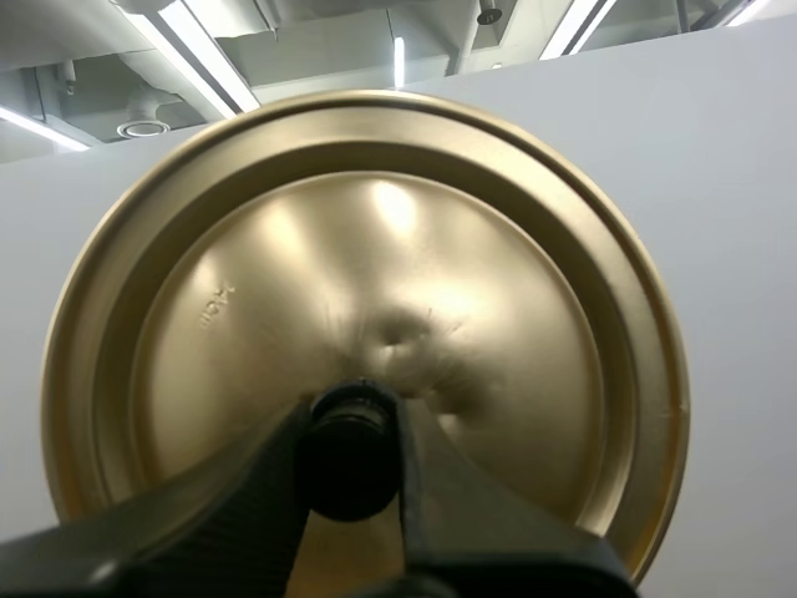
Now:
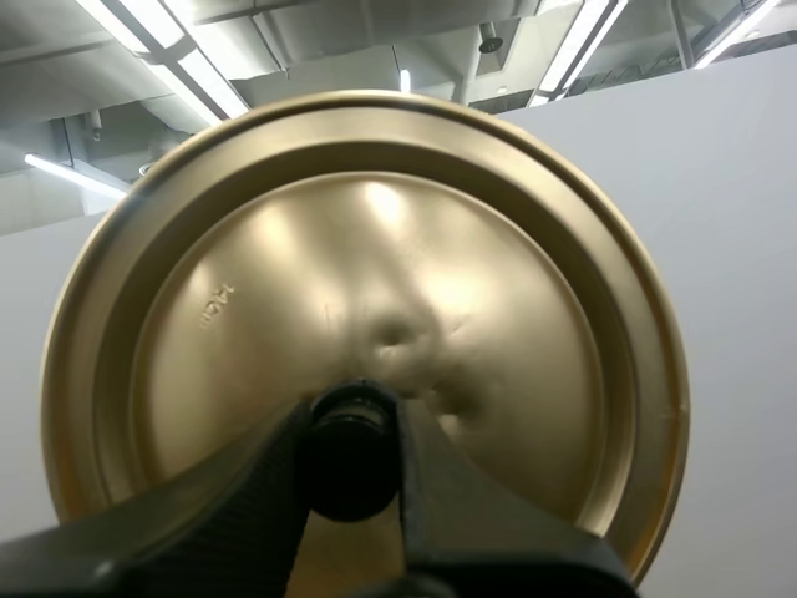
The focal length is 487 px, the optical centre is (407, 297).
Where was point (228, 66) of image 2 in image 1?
[213, 22]
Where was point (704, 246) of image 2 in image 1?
[721, 225]
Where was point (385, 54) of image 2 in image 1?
[379, 19]
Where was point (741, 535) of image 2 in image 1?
[742, 536]
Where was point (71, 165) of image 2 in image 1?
[43, 119]
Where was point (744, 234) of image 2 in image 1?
[765, 215]
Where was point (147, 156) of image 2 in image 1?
[126, 115]
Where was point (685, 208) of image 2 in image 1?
[704, 183]
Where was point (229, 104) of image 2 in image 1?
[214, 63]
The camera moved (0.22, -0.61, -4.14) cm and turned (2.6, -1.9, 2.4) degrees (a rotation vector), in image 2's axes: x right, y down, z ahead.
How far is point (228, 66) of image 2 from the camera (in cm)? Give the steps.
In image 1: (213, 22)
Lens distortion: small
Corrected for the turn = (213, 22) rotated by (-2.6, 1.9, -2.4) degrees = (225, 61)
Shift in y = 61 - 66 = -5 px, too small to triangulate
Depth ≈ 228.6 cm
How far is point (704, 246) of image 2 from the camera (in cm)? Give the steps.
In image 1: (721, 225)
Lens distortion: small
Corrected for the turn = (721, 225) rotated by (-2.6, 1.9, -2.4) degrees = (739, 233)
Shift in x = 739 - 704 = 35 px
Pixels from centre = 739 - 407 = 332 px
Depth = (focal length · move right - pixels from centre · move ahead) / shift = (487 · 0.22 - 332 · (-4.14)) / 35 = (107.14 - (-1374.48)) / 35 = 1481.62 / 35 = 42.3 cm
